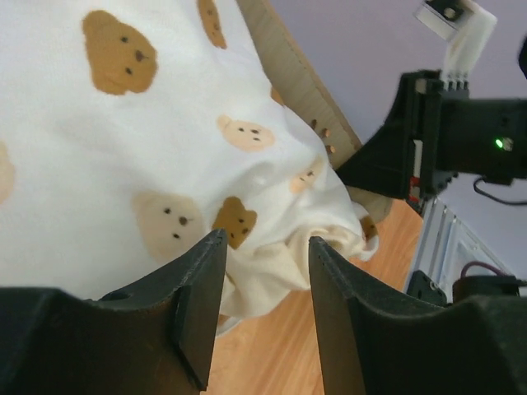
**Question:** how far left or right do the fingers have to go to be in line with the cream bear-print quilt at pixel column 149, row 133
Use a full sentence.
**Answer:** Measured left/right from the fingertips, the cream bear-print quilt at pixel column 149, row 133 sits 5.9 centimetres to the left.

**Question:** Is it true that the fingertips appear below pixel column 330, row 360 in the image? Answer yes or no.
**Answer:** No.

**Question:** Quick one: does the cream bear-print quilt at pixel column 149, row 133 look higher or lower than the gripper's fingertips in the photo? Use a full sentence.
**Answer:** In the photo, the cream bear-print quilt at pixel column 149, row 133 appears higher than the gripper's fingertips.

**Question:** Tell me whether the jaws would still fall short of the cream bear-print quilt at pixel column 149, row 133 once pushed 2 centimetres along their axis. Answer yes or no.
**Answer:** Yes

